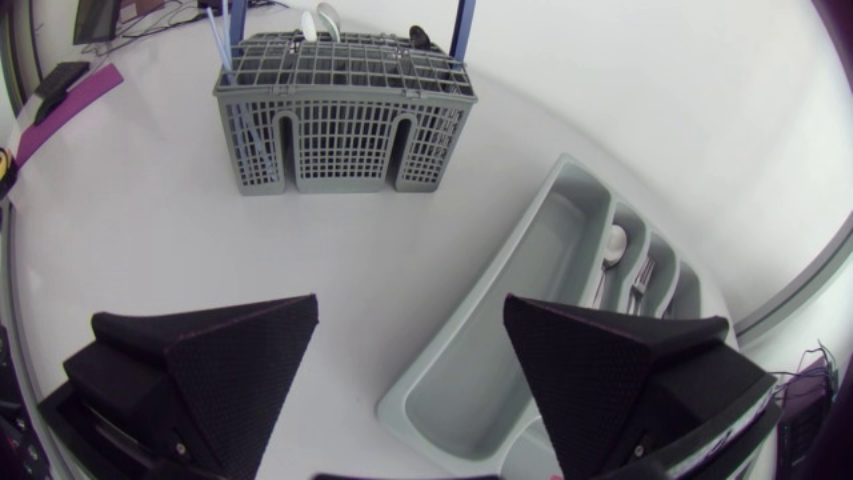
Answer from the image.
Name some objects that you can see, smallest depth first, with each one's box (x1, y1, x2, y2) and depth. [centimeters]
gray cutlery tray: [377, 155, 721, 476], 19.8 cm
gray dishwasher cutlery basket: [213, 31, 477, 195], 22.7 cm
silver spoon: [316, 3, 341, 43], 24.3 cm
silver fork: [626, 256, 654, 315], 30.9 cm
silver spoon: [592, 224, 628, 309], 31.5 cm

